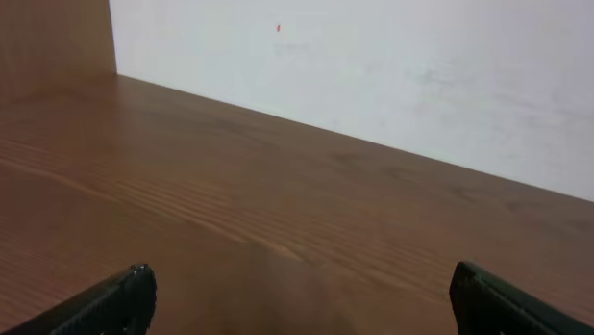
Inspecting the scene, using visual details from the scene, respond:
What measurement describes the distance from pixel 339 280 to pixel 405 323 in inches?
2.76

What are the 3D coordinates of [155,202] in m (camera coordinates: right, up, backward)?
(-0.165, -0.041, -0.362)

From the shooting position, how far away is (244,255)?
0.318 metres

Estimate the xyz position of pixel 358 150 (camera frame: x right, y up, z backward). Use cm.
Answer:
(11.3, 3.1, -57.1)

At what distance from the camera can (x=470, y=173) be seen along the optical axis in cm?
57.1

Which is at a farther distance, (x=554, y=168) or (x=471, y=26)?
(x=554, y=168)

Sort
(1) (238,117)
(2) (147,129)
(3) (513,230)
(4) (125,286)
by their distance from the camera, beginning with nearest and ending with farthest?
(4) (125,286)
(3) (513,230)
(2) (147,129)
(1) (238,117)

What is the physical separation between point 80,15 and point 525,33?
2.477ft

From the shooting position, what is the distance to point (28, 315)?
0.765ft

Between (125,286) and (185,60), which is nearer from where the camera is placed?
(125,286)

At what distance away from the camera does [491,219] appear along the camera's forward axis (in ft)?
1.502

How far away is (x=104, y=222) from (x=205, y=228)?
0.102m

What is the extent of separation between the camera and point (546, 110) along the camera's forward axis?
51.1 centimetres

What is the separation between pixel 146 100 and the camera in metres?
0.591

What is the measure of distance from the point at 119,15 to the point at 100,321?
2.337 ft

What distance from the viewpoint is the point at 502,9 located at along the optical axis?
0.465 metres

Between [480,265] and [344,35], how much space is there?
406 mm

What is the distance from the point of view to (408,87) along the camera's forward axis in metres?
0.548

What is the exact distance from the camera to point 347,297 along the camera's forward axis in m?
0.297

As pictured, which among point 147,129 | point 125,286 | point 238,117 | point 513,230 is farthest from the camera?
point 238,117

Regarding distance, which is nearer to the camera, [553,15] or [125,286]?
[125,286]

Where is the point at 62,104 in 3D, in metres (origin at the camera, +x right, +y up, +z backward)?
(-0.394, 0.106, -0.522)

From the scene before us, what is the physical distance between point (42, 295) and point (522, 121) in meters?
0.677
